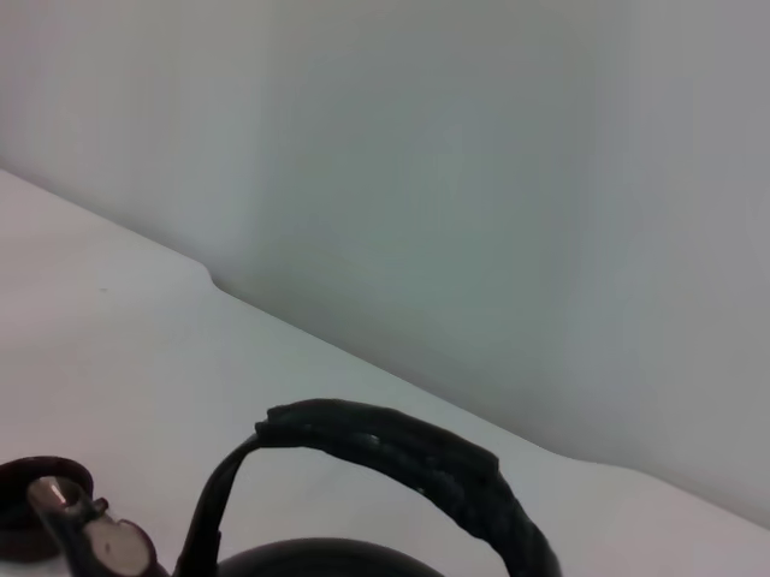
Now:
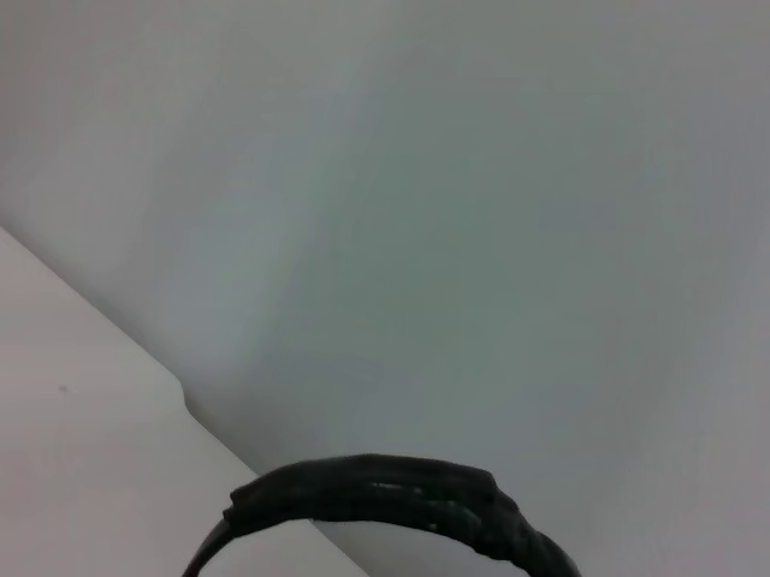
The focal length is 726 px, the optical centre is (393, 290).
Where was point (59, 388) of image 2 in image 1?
[100, 291]
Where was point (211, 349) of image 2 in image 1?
[220, 231]
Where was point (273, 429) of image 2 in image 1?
[289, 282]
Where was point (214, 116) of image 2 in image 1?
[158, 18]
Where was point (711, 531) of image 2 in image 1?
[647, 246]
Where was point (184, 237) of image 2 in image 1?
[169, 139]
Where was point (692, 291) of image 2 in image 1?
[585, 38]
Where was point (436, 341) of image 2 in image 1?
[393, 161]
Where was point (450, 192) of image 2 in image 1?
[368, 19]
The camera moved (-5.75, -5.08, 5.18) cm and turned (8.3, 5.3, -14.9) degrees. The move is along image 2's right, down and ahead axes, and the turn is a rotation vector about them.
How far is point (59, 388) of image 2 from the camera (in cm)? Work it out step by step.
In image 1: (100, 291)
Lens distortion: small
With the camera's turn undone = (100, 291) rotated by (-8.3, -5.3, 14.9) degrees = (15, 310)
Disparity in y = 310 - 388 = -78 px
Pixels from centre = 310 - 290 = 20 px
Depth = (focal length × move down - pixels from centre × move ahead) / disparity = (726 × (-5.08) - 20 × 5.18) / (-78) = (-3688.08 - 103.6) / (-78) = -3791.68 / (-78) = 48.6 cm
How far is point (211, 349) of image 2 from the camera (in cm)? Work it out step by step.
In image 1: (220, 231)
Lens distortion: small
With the camera's turn undone = (220, 231) rotated by (-8.3, -5.3, 14.9) degrees = (157, 283)
Disparity in y = 283 - 349 = -66 px
Pixels from centre = 283 - 290 = -7 px
Depth = (focal length × move down - pixels from centre × move ahead) / disparity = (726 × (-5.08) - (-7) × 5.18) / (-66) = (-3688.08 - (-36.26)) / (-66) = -3651.82 / (-66) = 55.3 cm
